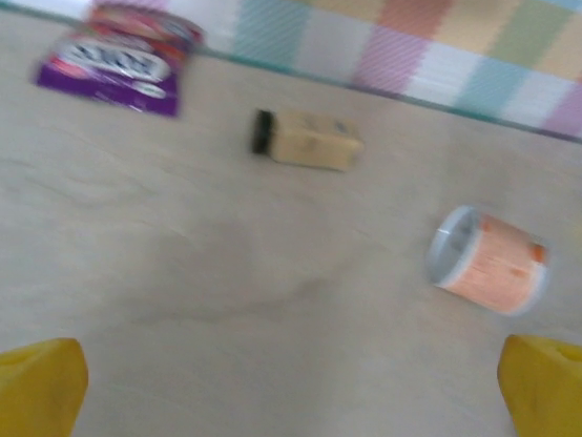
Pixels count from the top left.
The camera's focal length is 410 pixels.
Operator: Measure the sideways offset of the purple snack packet from the jaws. I need it in cm.
Robot: For the purple snack packet: 17.4 centimetres left.
Operator: Measure the sideways offset of the dark cap from the jaws. I need it in cm.
Robot: For the dark cap: 2.4 centimetres left.
Operator: Measure the sideways offset of the orange-and-white can from the jaws. I need it in cm.
Robot: For the orange-and-white can: 15.6 centimetres right.
Operator: Determine the axial distance between the fingertips and the dark cap. I need it in cm.
Robot: Approximately 31.7 centimetres.
